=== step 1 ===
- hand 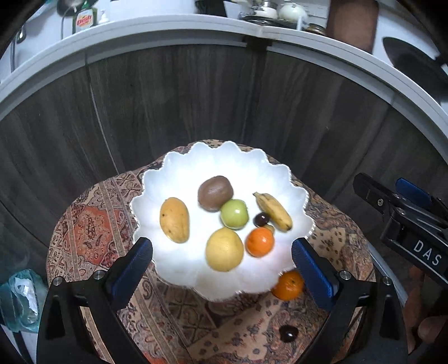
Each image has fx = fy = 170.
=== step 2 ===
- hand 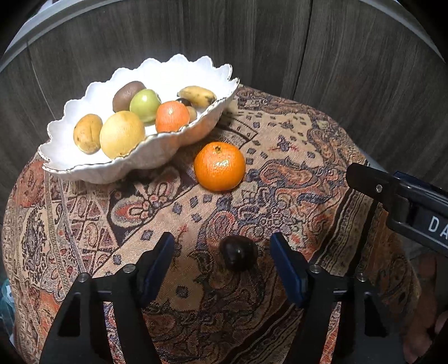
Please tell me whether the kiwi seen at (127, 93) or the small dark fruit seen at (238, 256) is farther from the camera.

kiwi

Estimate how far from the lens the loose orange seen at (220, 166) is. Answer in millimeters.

142

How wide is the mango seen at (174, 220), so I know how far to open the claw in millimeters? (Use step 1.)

48

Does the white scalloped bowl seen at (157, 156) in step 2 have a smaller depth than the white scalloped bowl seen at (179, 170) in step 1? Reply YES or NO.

YES

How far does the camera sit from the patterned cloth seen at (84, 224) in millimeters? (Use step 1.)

258

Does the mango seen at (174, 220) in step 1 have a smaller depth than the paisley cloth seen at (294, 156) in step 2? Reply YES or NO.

NO

